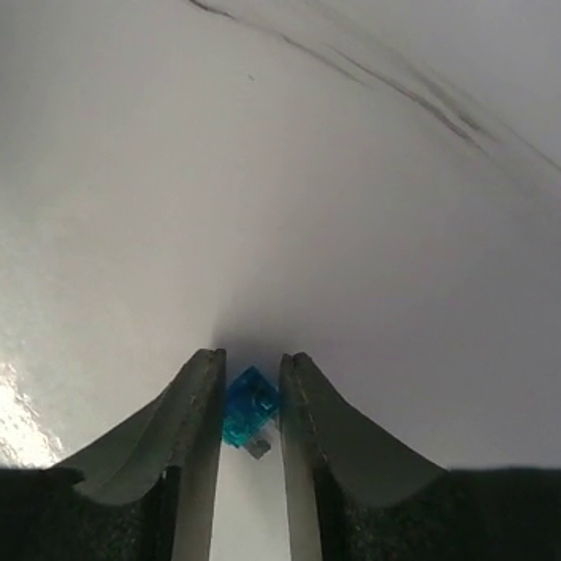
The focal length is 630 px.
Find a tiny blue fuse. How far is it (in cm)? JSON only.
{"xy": [249, 404], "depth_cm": 15.0}
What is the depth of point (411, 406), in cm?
15.6
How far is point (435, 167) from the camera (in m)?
0.14
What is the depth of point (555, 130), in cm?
14.2
